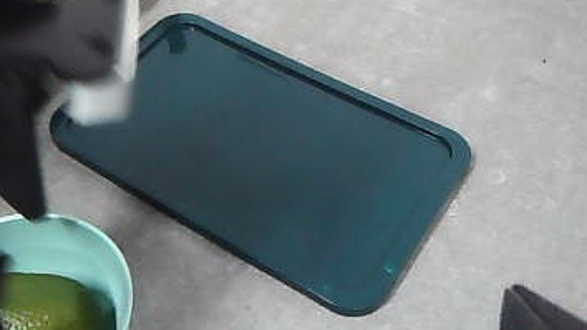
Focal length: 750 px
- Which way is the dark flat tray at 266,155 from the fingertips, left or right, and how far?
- 13 millimeters right
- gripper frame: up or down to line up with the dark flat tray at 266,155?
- down
